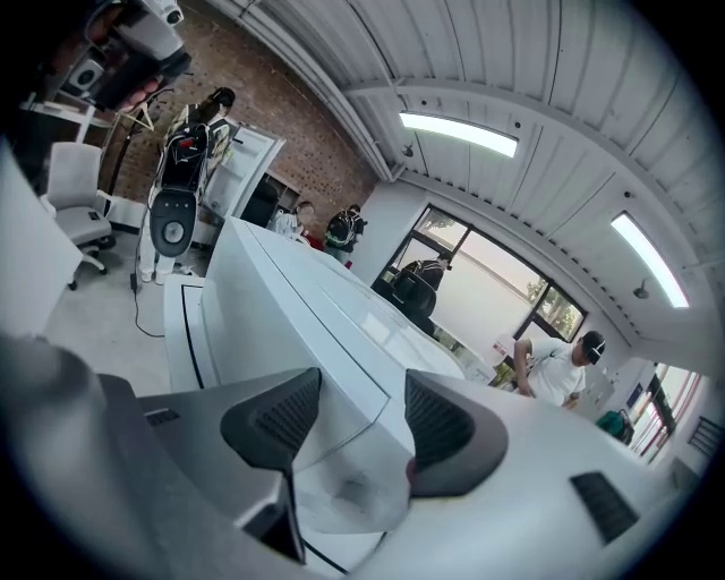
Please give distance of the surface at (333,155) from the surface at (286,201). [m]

1.08

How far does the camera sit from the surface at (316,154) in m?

2.17

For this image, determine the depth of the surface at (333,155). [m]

2.36

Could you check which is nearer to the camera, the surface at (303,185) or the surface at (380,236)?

surface at (303,185)

